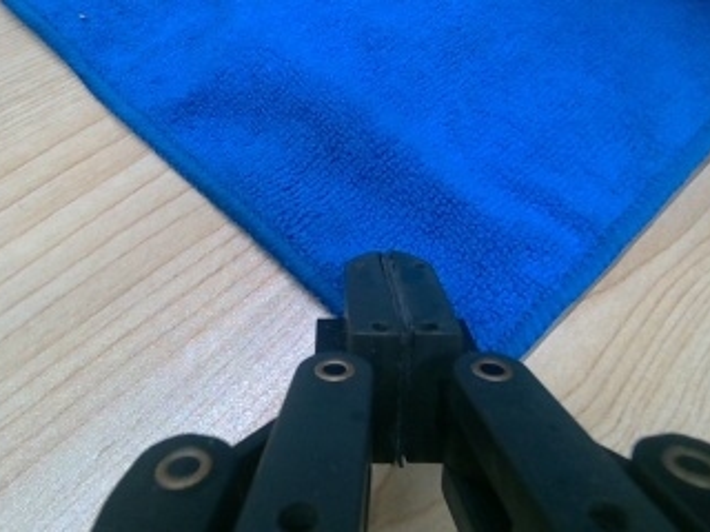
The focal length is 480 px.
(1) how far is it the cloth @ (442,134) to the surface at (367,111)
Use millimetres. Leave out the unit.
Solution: 23
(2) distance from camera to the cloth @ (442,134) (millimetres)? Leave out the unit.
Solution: 141
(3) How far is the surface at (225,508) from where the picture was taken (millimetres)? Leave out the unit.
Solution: 53
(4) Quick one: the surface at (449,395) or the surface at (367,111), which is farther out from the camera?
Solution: surface at (367,111)
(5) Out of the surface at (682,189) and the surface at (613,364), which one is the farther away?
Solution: surface at (682,189)
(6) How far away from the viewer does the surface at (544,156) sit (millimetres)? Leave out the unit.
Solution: 139
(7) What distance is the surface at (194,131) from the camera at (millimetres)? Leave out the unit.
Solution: 139
